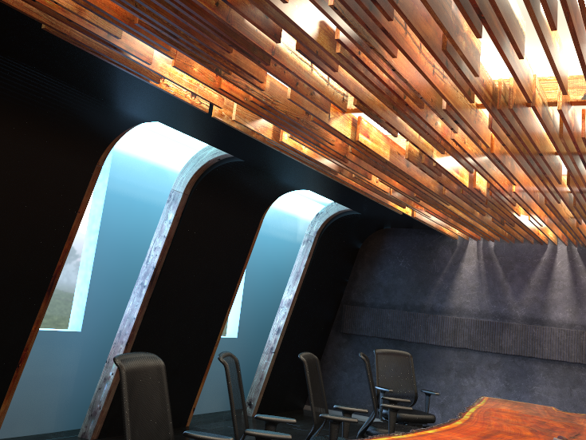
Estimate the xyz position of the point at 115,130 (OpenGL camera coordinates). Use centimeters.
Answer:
(-160, 81, -626)

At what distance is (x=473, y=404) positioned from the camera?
7592mm

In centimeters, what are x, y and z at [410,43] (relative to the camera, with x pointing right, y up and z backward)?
(62, 93, -360)

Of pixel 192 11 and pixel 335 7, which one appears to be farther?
pixel 192 11

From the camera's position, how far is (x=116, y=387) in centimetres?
771

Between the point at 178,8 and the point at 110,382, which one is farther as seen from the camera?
the point at 110,382

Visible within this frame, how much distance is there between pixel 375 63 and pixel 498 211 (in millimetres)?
4823

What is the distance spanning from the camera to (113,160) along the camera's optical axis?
832 centimetres

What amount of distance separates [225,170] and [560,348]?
5711 mm

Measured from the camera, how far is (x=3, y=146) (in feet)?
18.2

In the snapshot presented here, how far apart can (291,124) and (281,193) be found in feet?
12.1

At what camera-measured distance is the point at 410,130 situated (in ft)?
17.5

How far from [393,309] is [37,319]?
6396 mm

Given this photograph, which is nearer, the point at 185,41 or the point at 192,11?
the point at 192,11

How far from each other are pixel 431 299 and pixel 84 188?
6522 millimetres

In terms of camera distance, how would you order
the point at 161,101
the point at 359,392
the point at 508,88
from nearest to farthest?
the point at 508,88 → the point at 161,101 → the point at 359,392

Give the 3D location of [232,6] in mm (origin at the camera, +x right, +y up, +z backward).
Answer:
(-290, 1015, -3253)

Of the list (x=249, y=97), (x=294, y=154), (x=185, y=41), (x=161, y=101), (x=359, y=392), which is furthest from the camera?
(x=359, y=392)

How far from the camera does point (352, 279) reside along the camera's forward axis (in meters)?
11.9

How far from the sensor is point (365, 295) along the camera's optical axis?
11.8 m

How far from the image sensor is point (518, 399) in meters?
10.4

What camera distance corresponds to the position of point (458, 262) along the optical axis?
438 inches

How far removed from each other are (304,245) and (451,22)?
7.42 meters
